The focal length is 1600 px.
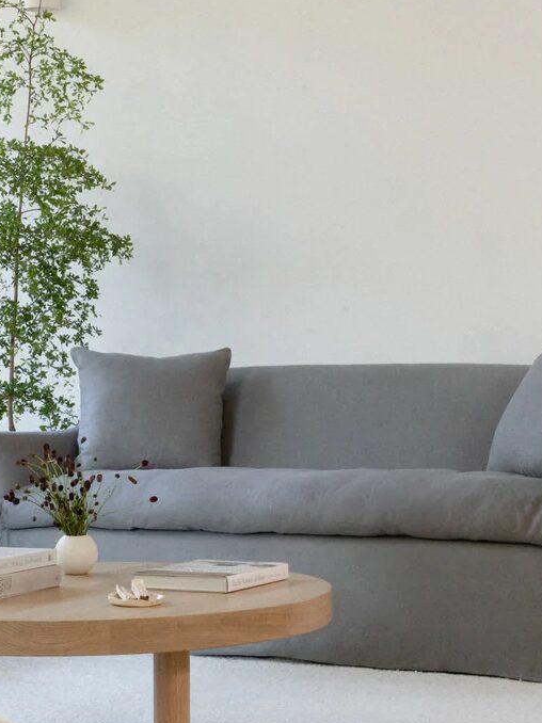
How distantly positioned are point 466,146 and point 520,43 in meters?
0.41

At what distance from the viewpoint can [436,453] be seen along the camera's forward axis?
509cm

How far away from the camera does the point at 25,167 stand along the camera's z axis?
5.81 m

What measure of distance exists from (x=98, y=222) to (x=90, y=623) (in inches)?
123

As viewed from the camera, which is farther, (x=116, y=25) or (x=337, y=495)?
(x=116, y=25)

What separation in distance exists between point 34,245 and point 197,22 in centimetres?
115

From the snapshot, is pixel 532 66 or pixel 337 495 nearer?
pixel 337 495

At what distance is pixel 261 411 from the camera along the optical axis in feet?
17.9

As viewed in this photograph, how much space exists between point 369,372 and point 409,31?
1.35m

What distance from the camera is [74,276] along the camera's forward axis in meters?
5.96

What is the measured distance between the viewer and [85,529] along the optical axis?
3717 millimetres

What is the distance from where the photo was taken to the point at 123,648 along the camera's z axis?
9.88ft

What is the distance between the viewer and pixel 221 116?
243 inches

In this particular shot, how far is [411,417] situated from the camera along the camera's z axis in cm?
517

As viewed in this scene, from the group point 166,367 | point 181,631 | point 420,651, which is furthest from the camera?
point 166,367

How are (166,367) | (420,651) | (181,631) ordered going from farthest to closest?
(166,367), (420,651), (181,631)

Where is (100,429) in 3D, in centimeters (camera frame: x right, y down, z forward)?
(-56, 22, 532)

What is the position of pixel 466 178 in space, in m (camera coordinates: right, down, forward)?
(0.70, -0.66, 5.72)

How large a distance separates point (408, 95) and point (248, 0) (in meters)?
0.79

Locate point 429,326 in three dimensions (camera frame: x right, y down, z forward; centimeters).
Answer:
(57, -13, 578)

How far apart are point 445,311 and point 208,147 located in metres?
1.18

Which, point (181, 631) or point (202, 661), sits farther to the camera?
point (202, 661)

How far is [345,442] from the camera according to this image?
17.3 ft
